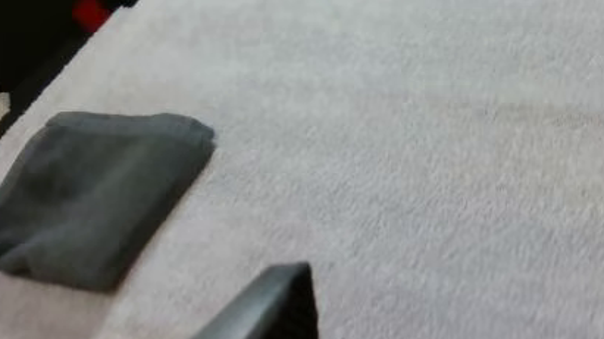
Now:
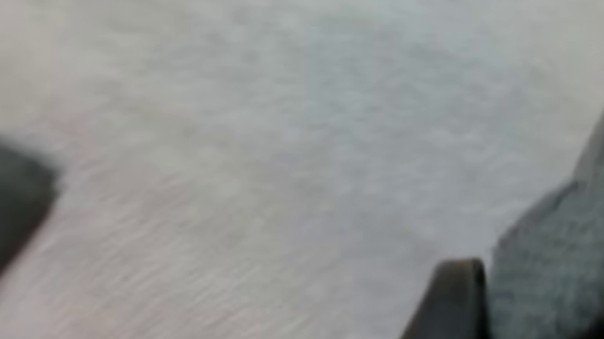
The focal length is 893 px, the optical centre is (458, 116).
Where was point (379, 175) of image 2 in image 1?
[447, 76]
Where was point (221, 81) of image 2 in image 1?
[325, 54]
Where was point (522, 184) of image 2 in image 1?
[555, 52]
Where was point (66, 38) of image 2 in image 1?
[213, 59]
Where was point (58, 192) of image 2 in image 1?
[214, 146]
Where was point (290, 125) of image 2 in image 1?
[378, 65]
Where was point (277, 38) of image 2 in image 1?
[363, 19]
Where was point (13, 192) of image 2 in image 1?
[182, 139]
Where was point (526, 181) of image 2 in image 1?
[558, 50]
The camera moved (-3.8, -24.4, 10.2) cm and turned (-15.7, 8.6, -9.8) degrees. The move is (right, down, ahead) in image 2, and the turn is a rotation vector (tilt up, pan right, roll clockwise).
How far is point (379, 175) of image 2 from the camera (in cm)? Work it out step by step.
In image 1: (447, 76)
Lens distortion: small
With the camera's turn undone = (447, 76) rotated by (15.7, -8.6, 9.8) degrees = (337, -194)
Shift in y = -194 - 175 = -369 px
Pixels from centre = -194 - 116 = -310 px
Depth = (focal length · move down - pixels from centre · move ahead) / shift = (893 · (-24.4) - (-310) · 10.2) / (-369) = (-21789.2 - (-3162)) / (-369) = -18627.2 / (-369) = 50.5 cm
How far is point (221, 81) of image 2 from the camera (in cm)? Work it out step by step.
In image 1: (325, 54)
Lens distortion: small
With the camera's turn undone = (325, 54) rotated by (15.7, -8.6, 9.8) degrees = (207, -246)
Shift in y = -246 - 81 = -327 px
Pixels from centre = -246 - 116 = -362 px
Depth = (focal length · move down - pixels from centre · move ahead) / shift = (893 · (-24.4) - (-362) · 10.2) / (-327) = (-21789.2 - (-3692.4)) / (-327) = -18096.8 / (-327) = 55.3 cm
